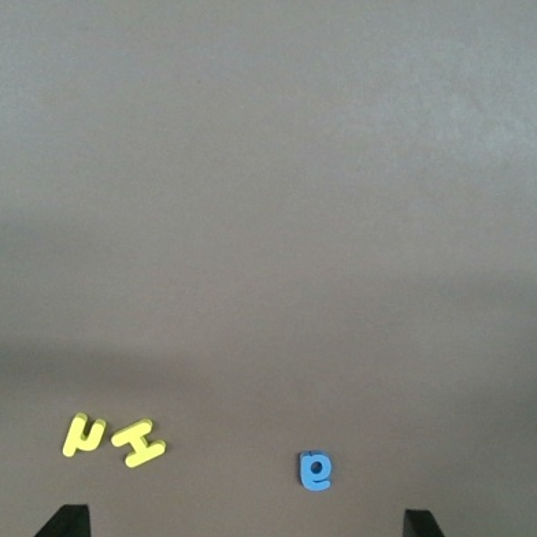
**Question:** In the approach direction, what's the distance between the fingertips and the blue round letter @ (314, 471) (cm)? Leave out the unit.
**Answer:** 25.3

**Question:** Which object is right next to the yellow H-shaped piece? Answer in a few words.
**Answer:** another yellow letter-like piece

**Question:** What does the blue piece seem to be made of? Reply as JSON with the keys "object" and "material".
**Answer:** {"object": "blue piece", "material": "foam or plastic"}

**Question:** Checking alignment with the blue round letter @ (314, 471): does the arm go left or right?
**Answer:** right

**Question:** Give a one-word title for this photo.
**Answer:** Letters

